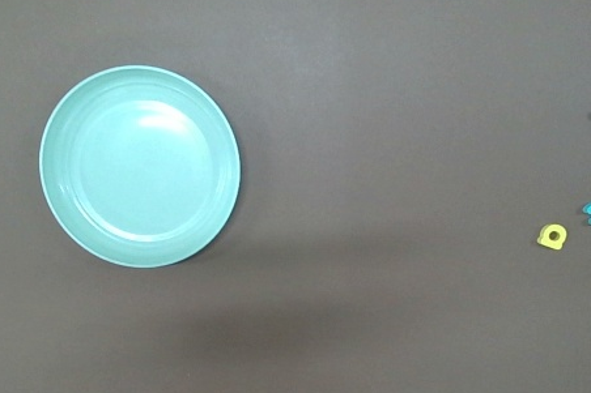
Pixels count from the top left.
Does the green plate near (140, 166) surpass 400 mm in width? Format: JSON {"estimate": false}
